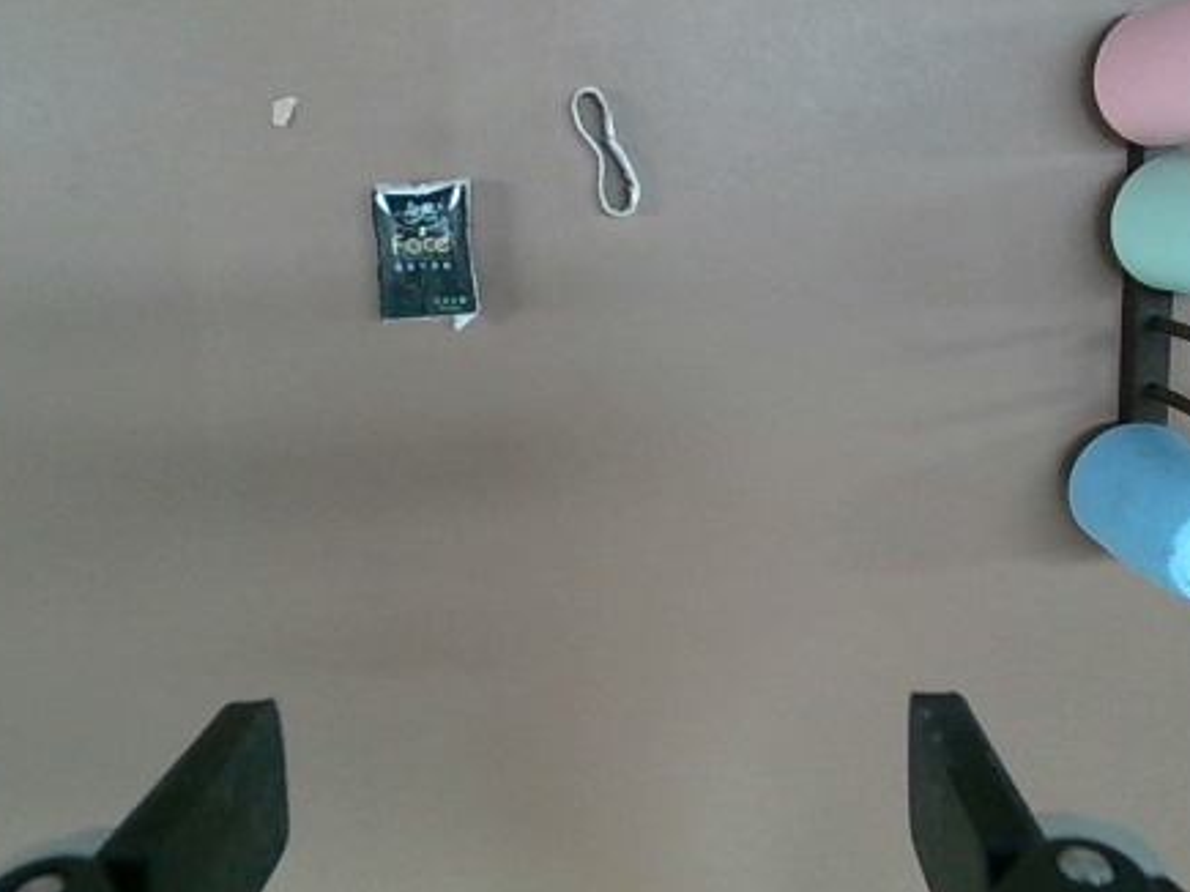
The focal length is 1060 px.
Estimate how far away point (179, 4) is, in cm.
58.0
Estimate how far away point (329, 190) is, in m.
0.601
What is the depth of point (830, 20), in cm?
58.7
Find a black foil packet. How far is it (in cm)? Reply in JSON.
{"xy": [425, 255], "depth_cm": 58.7}
